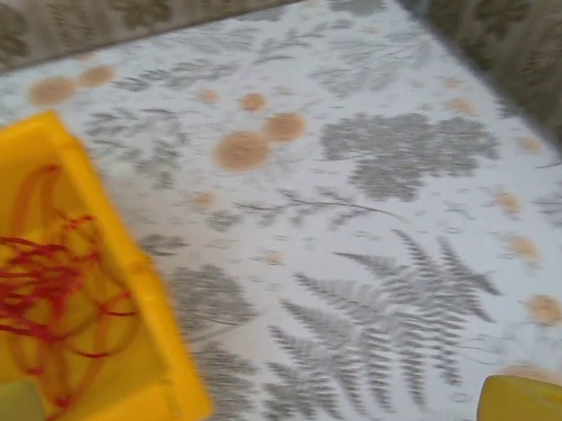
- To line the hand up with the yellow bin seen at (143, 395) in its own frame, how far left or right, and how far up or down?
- left 4.9 centimetres, down 7.2 centimetres
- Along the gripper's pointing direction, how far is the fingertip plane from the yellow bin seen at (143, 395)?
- 7.3 centimetres
